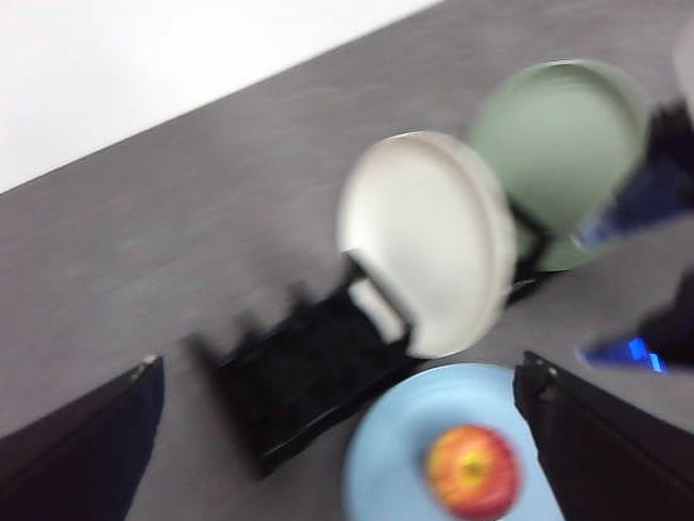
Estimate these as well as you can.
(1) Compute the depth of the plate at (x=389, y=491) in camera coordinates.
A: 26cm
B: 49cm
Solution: B
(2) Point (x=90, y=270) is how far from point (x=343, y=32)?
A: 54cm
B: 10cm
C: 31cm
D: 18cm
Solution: A
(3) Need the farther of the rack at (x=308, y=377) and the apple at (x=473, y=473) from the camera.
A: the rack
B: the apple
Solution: A
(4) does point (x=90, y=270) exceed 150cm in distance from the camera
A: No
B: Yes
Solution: A
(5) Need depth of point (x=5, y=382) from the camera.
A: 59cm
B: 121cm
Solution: A
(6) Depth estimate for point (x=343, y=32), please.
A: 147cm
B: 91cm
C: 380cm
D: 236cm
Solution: B
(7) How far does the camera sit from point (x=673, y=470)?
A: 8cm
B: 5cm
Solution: A
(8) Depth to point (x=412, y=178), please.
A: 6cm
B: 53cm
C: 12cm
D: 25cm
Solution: B
